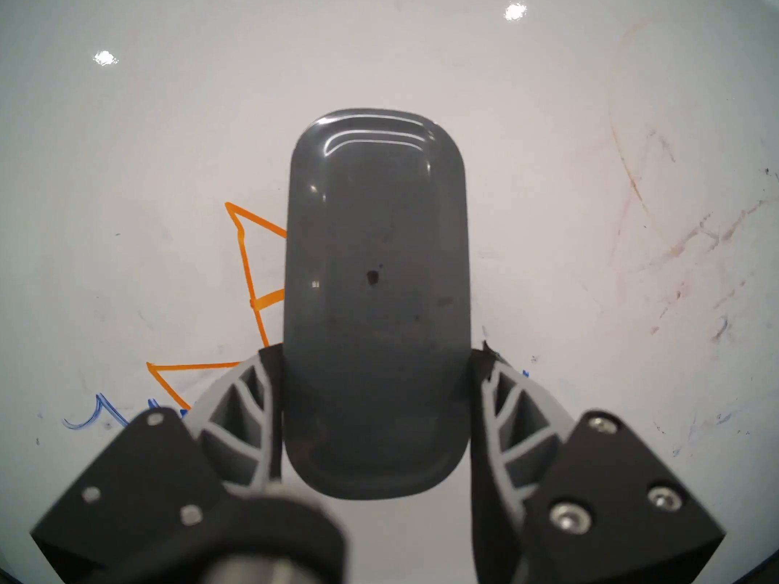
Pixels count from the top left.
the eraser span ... 128 millimeters
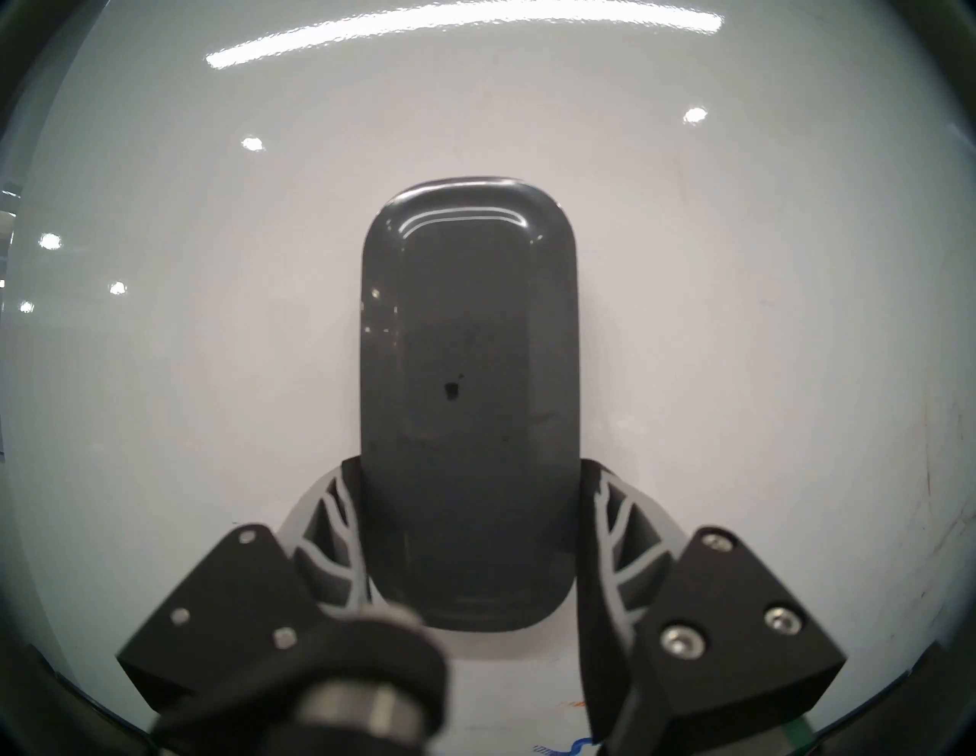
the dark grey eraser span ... 125 millimeters
